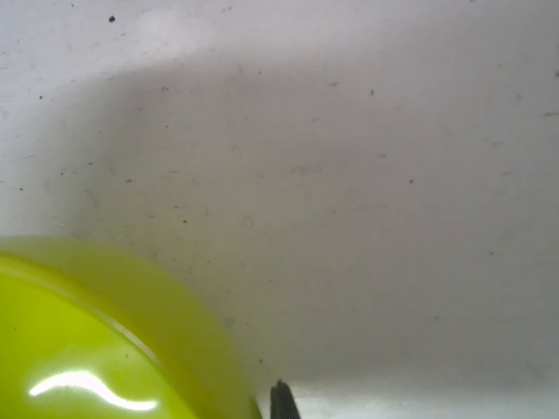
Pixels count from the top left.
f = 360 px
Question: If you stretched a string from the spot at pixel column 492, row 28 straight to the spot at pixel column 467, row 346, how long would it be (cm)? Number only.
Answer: 8.8

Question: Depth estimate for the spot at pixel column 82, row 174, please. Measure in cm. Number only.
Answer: 12.2

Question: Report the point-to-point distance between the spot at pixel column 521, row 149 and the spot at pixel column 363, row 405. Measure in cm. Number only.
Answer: 8.7

